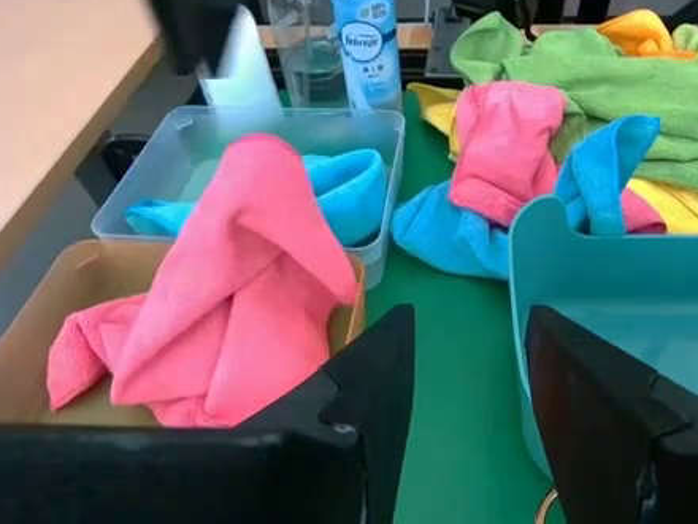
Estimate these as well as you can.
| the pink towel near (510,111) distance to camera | 44.9 cm |
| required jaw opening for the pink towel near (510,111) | 7.7 cm |
